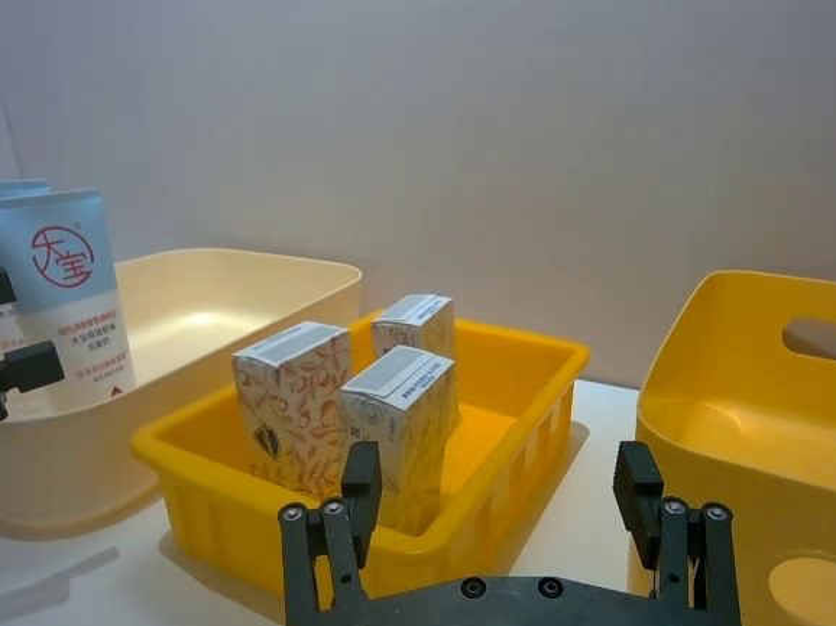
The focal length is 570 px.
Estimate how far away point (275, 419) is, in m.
0.31
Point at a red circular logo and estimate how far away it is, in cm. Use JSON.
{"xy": [62, 253], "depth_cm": 42.9}
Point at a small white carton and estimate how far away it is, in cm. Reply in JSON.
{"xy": [399, 404], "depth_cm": 25.8}
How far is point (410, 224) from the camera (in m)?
0.54
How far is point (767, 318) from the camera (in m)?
0.43
